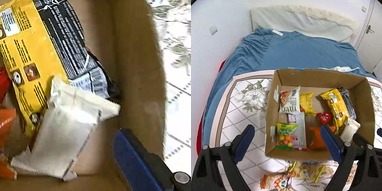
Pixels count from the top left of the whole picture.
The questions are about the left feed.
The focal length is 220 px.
Tell me whether the white pack at [67, 133] is closer to the camera than the spot at [158, 185]. no
Is the spot at [46, 133] more distant from the camera than 3 inches? yes
Checking: how far is the spot at [138, 172] from my camera right now? 4 inches
